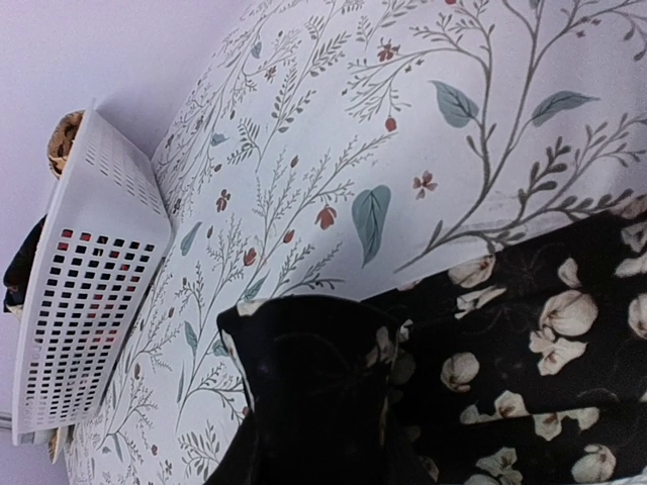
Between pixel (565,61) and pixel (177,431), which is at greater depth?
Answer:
Pixel (177,431) sits farther back.
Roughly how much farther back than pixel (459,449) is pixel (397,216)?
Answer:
Around 49 mm, I think.
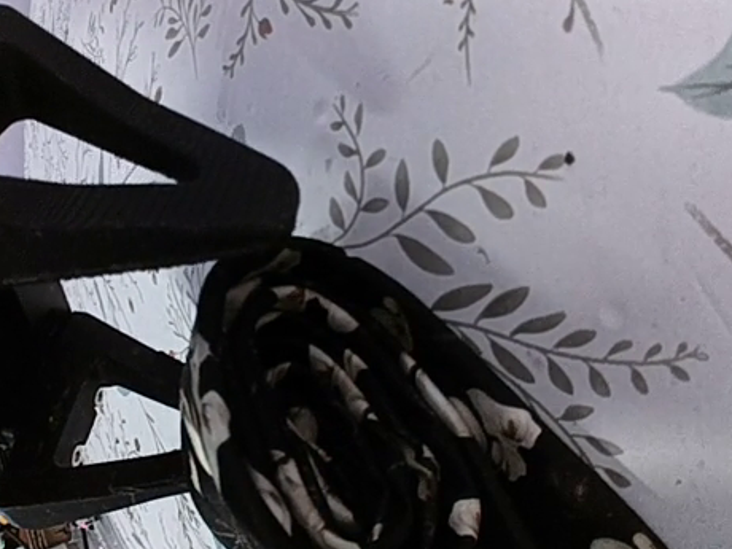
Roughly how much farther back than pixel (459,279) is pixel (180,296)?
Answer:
Around 94 mm, I think.
